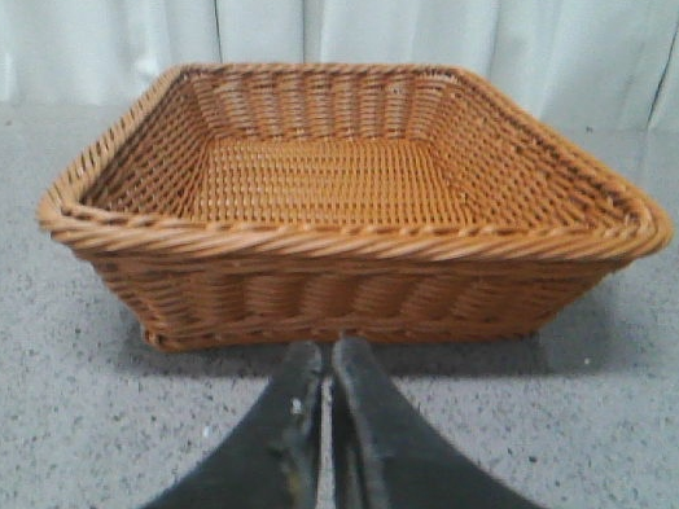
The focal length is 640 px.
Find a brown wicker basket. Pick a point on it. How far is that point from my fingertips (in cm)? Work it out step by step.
Where the fingertips would meet: pixel (323, 416), depth ≈ 11.6 cm
Brown wicker basket: pixel (263, 202), depth ≈ 39.7 cm
Ahead = object depth − fingertip depth = 39.7 − 11.6 = 28.1 cm
Right of the fingertips ≈ -3.8 cm
Down from the fingertips ≈ -5.3 cm
Straight-line distance = √(ahead² + right² + down²) = √(28.1² + (-3.8)² + (-5.3)²) = 28.8 cm
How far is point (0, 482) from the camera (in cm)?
20.4
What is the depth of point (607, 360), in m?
0.277
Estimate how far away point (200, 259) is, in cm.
22.6
